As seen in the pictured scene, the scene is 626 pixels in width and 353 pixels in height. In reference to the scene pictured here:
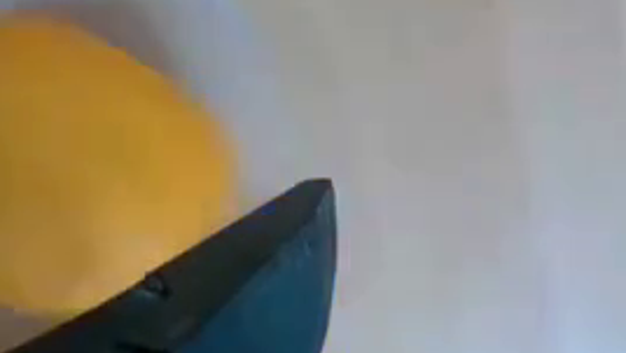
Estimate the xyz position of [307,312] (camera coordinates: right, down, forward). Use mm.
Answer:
(0, 16, 98)

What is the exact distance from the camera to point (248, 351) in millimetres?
82

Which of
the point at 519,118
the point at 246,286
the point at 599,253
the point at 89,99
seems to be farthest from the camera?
the point at 599,253

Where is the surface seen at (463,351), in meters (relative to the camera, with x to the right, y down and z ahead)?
(0.051, 0.058, 0.257)

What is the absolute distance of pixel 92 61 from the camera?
0.540 feet

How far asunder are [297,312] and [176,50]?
12.5cm

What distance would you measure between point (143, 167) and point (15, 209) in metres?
0.02

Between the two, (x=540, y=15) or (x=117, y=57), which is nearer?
(x=117, y=57)

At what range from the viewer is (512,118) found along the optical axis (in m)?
0.24

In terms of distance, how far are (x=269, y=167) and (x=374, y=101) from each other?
1.40 inches

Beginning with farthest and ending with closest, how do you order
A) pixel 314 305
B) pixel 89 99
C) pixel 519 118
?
pixel 519 118 > pixel 89 99 > pixel 314 305

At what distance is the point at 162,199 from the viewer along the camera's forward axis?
16.1cm

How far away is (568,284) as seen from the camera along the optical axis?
0.867ft

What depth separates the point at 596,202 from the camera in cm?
25.9

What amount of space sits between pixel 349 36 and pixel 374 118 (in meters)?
0.03

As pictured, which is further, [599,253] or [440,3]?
[599,253]

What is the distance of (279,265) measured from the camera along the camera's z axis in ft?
0.29

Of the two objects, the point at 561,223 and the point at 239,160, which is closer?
the point at 239,160

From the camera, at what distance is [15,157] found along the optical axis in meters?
0.15

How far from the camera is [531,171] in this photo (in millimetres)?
248

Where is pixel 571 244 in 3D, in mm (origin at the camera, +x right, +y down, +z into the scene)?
(90, 24, 260)

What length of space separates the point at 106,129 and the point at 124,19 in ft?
0.18

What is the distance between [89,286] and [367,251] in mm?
96
